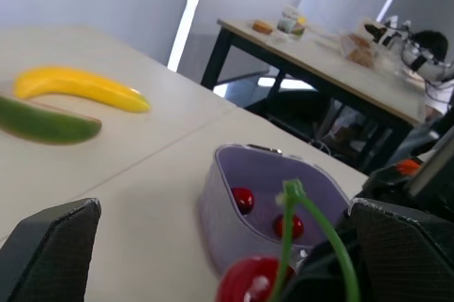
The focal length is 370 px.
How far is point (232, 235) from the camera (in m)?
0.31
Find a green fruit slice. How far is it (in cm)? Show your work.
Location: (27, 119)
Opposite edges: (31, 139), (41, 104)
Size in pixels = √((41 - 31)² + (139 - 104)²) = 36 px
Physical size ≈ 4.2 cm
Distance from the camera = focal length · physical size / size in pixels = 370 · 4.2 / 36 = 43.2 cm
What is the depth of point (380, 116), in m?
1.12
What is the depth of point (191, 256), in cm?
35.1
